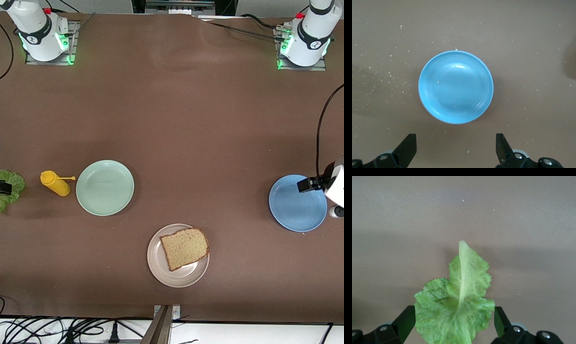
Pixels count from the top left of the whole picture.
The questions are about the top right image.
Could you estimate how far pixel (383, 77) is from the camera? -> Its depth is about 38.0 centimeters.
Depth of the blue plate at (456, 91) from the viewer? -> Approximately 37.9 centimeters.
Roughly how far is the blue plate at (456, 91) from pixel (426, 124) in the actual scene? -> I get 13.9 centimeters.
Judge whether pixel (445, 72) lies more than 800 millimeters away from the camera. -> no
